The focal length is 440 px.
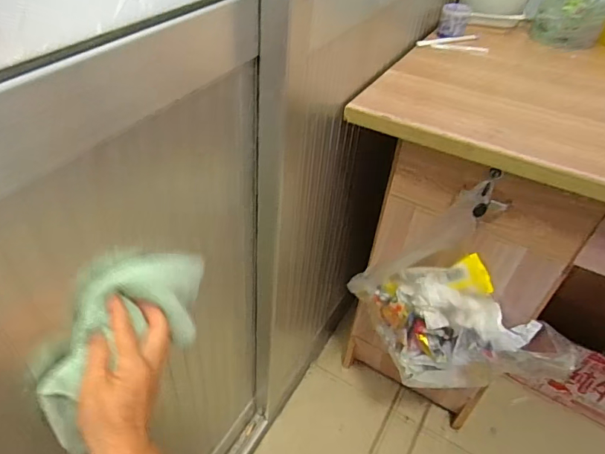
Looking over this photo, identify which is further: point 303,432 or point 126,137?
point 303,432

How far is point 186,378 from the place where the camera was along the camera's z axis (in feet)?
2.053

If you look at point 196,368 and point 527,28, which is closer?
point 196,368

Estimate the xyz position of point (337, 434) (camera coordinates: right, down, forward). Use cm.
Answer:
(7.5, 47.6, 102.3)

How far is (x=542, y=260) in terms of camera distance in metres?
0.682

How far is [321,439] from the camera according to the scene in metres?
1.019

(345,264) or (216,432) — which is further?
(345,264)

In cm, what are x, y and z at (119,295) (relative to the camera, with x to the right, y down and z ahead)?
(-17.3, 6.4, 39.7)

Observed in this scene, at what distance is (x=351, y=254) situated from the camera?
1117 millimetres

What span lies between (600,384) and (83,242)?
1.127 m

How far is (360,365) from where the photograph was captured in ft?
3.699

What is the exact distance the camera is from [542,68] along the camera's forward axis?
92.1cm

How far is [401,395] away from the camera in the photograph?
43.08 inches

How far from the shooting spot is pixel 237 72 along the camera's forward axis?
0.459 m

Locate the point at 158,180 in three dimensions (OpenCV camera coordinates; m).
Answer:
(-0.144, -0.047, 0.424)

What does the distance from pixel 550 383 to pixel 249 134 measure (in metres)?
1.001

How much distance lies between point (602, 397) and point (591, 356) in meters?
0.105

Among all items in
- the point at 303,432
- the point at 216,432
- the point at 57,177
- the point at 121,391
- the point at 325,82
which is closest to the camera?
the point at 57,177

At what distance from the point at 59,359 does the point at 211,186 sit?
0.783ft

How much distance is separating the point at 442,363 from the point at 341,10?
57.3 cm

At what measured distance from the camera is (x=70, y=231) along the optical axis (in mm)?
349

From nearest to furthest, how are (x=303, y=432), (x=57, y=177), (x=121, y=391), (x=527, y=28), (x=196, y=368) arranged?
1. (x=57, y=177)
2. (x=121, y=391)
3. (x=196, y=368)
4. (x=527, y=28)
5. (x=303, y=432)

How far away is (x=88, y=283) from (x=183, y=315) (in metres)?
0.106
